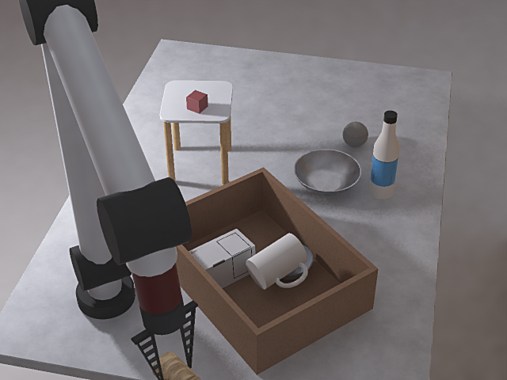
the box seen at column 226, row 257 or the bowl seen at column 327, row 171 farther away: bowl
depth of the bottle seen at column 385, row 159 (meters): 1.97
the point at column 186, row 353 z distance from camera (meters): 1.32
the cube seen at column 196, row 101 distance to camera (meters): 1.96
